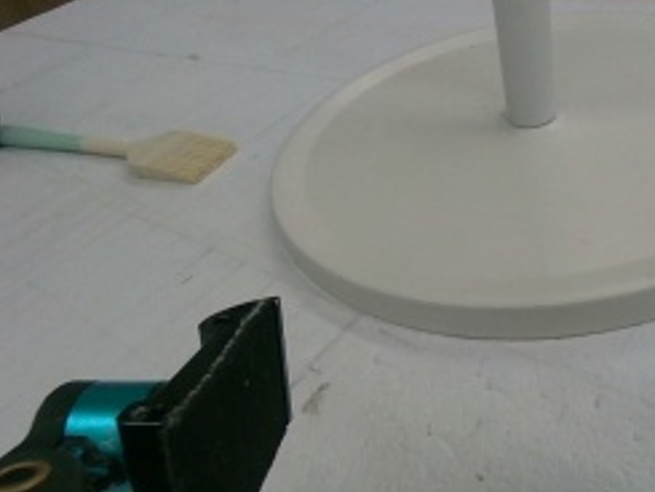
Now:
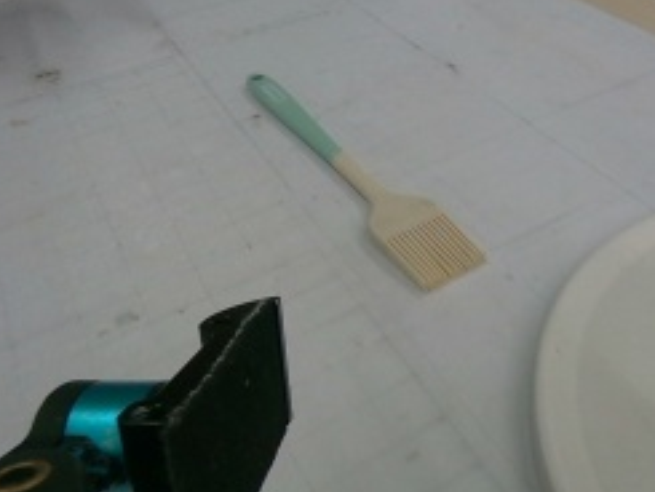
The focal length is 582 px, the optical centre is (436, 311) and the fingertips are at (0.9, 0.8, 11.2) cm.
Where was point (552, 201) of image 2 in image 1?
[285, 102]
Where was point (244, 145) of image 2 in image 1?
[9, 159]
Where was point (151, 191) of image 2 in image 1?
out of view
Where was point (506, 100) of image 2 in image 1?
[242, 60]
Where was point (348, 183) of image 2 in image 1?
[100, 155]
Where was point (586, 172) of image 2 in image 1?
[311, 78]
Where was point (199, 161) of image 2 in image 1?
out of view
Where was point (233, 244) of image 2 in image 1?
[9, 219]
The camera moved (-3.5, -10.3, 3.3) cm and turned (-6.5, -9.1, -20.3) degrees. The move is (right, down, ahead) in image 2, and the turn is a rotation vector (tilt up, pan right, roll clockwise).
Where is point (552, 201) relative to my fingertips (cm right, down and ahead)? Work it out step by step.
Same point in image 1: (285, 102)
Lens distortion: small
With the camera's turn undone = (285, 102) rotated by (6.5, 9.1, 20.3) degrees = (469, 5)
Disparity in y = 5 - 201 = -196 px
Pixels from centre = 5 - 311 = -306 px
Depth = (focal length * move down - pixels from centre * move ahead) / disparity = (582 * (-10.3) - (-306) * 3.3) / (-196) = (-5994.6 - (-1009.8)) / (-196) = -4984.8 / (-196) = 25.4 cm
Right of the camera = (x - centre x) * depth / focal length = (552 - 436) * 25.4 / 582 = 5.1 cm
Down from the camera = (y - centre y) * depth / focal length = (201 - 311) * 25.4 / 582 = -4.8 cm
Offset = (right, down, depth) - fingertips = (5.1, -4.8, 25.4) - (0.9, 0.8, 11.2) = (4.2, -5.6, 14.2) cm
Is that point where the fingertips would close? no
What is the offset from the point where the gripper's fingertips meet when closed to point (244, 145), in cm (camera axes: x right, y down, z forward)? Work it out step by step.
Same point in image 1: (9, 159)
Lens distortion: small
With the camera's turn undone = (9, 159) rotated by (6.5, 9.1, 20.3) degrees = (203, -15)
Disparity in y = -15 - 145 = -160 px
Pixels from centre = -15 - 311 = -326 px
Depth = (focal length * move down - pixels from centre * move ahead) / disparity = (582 * (-10.3) - (-326) * 3.3) / (-160) = (-5994.6 - (-1075.8)) / (-160) = -4918.8 / (-160) = 30.7 cm
Right of the camera = (x - centre x) * depth / focal length = (244 - 436) * 30.7 / 582 = -10.1 cm
Down from the camera = (y - centre y) * depth / focal length = (145 - 311) * 30.7 / 582 = -8.8 cm
Offset = (right, down, depth) - fingertips = (-10.1, -8.8, 30.7) - (0.9, 0.8, 11.2) = (-11.0, -9.6, 19.5) cm
Is that point where the fingertips would close? no
